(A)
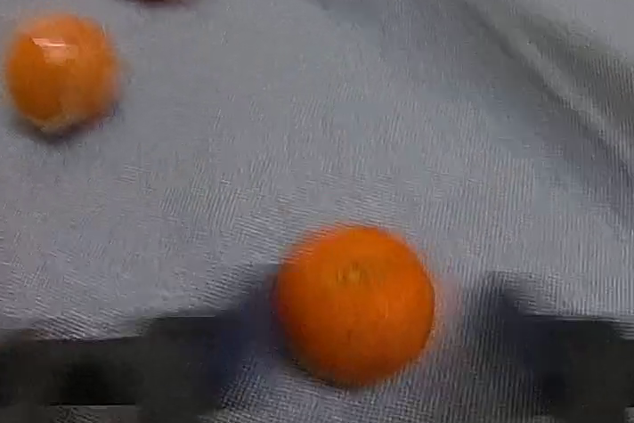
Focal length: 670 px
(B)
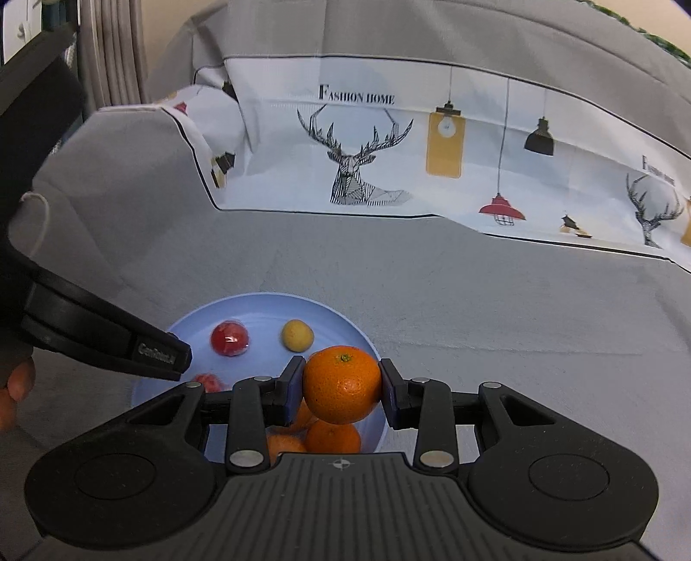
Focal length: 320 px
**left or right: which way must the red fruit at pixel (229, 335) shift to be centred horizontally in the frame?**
right

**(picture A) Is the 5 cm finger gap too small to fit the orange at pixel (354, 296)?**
no

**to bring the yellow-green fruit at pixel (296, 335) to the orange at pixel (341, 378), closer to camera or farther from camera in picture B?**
closer

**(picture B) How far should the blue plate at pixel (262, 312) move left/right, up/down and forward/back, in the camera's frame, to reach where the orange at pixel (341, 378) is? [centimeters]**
right by 7.3 cm; down by 1.2 cm; back by 17.5 cm

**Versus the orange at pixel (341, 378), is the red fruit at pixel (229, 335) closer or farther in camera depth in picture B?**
farther

